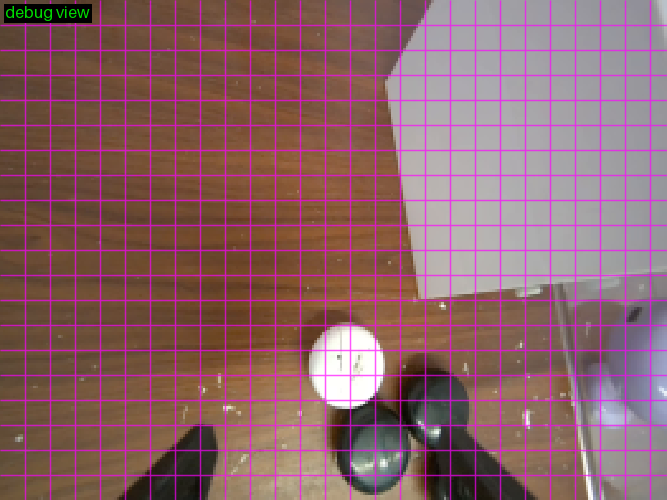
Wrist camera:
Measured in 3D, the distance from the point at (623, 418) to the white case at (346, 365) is 25.6 centimeters.
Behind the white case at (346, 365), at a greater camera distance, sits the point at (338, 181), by 4.3 centimeters.
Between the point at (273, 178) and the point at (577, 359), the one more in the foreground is the point at (273, 178).
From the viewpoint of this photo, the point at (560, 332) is 25.4 centimeters away.
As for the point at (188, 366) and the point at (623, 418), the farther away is the point at (623, 418).
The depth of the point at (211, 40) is 20.1 centimeters.
